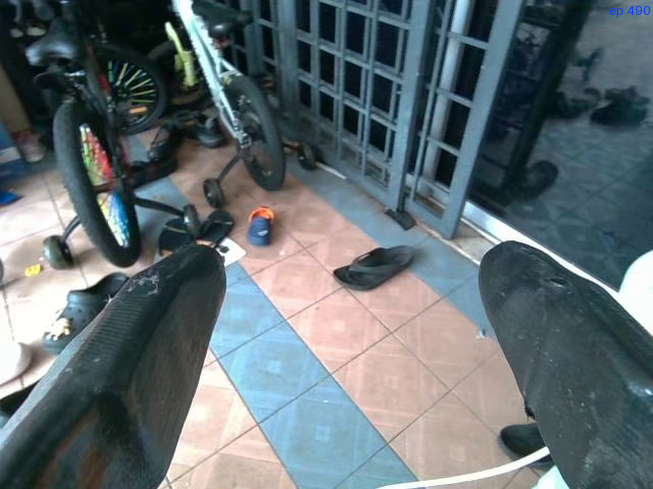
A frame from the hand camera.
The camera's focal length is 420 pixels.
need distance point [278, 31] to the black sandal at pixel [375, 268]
100.2 cm
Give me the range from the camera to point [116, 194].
112.9 cm
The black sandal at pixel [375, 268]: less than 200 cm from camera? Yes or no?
Yes
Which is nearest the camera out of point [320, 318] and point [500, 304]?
Point [500, 304]
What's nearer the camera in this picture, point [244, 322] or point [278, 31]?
Point [244, 322]
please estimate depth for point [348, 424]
90.7 cm
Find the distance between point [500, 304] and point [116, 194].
121.8 cm
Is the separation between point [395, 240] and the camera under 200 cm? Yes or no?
Yes
